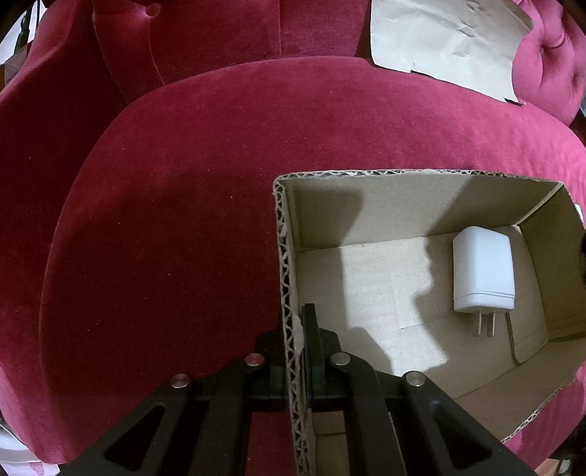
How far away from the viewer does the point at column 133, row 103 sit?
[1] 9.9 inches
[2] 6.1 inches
[1] 9.9 inches
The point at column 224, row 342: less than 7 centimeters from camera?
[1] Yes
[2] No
[2] No
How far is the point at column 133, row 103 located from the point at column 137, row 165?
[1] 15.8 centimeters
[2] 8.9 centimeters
[1] 15.8 centimeters
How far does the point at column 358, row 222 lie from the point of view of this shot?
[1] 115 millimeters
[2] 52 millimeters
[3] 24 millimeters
[1] 115 millimeters
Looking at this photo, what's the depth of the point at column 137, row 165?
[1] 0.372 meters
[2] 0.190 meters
[2] 0.190 meters
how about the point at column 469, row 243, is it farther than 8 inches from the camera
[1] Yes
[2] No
[2] No
